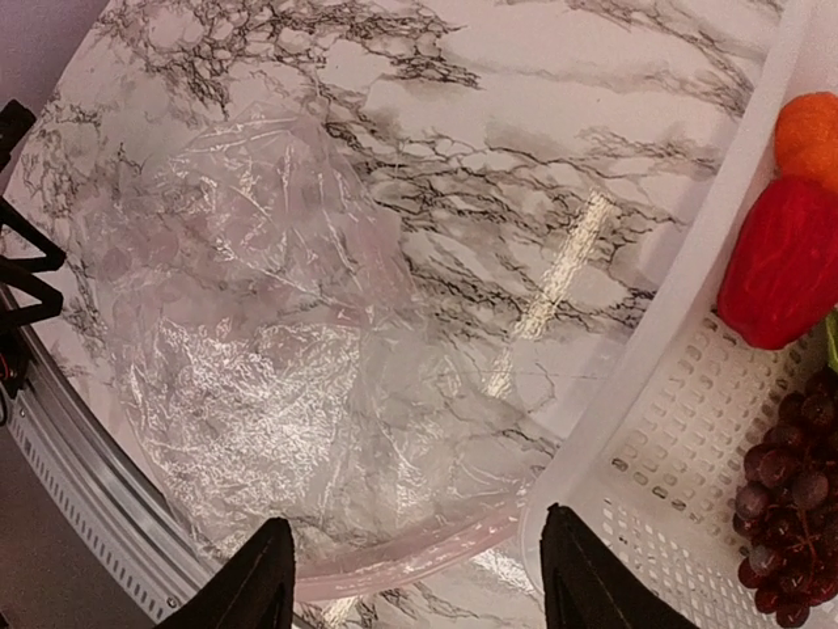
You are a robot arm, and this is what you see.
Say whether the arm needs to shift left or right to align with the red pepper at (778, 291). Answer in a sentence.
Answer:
Relative to the gripper, the red pepper at (778, 291) is on the right.
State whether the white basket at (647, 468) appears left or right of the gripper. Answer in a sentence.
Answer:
The lateral correction needed for the white basket at (647, 468) is to the right.
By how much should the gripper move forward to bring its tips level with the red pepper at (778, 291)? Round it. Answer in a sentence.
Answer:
To be level with the red pepper at (778, 291), the gripper must still advance 9 centimetres.
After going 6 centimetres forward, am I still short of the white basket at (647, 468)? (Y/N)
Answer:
Y
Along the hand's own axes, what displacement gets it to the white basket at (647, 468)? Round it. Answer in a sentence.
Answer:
Measured from the fingertips in the tool frame, the white basket at (647, 468) lies 14 centimetres right, 9 centimetres down and 10 centimetres forward.
